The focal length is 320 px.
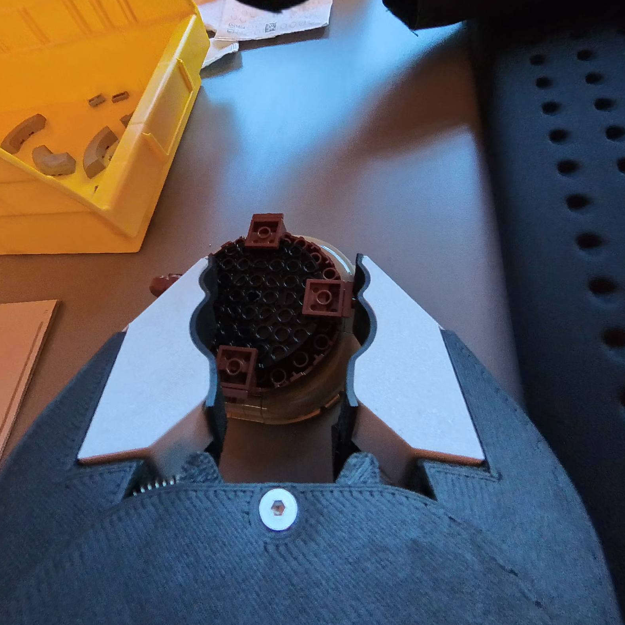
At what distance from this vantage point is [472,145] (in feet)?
0.654

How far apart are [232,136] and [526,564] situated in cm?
27.4

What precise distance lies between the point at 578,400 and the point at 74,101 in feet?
1.486

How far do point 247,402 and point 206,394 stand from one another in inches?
2.63

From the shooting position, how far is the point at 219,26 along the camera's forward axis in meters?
0.286

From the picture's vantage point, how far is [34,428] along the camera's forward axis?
2.51 inches

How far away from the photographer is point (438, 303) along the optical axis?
0.165m

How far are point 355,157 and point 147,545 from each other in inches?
8.69

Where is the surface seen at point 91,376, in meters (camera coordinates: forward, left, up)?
(0.075, 0.055, -0.015)

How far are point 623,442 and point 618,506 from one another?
0.020m

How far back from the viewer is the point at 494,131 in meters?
0.186

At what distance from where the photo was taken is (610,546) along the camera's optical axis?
0.111 m

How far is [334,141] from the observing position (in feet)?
0.719

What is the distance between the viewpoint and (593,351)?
0.424 ft

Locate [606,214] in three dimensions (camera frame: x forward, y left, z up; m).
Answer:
(0.148, -0.127, 0.044)

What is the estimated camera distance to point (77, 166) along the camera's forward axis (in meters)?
0.249

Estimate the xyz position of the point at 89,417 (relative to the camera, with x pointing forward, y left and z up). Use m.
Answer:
(0.067, 0.049, -0.022)

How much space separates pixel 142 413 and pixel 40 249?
22.2 cm
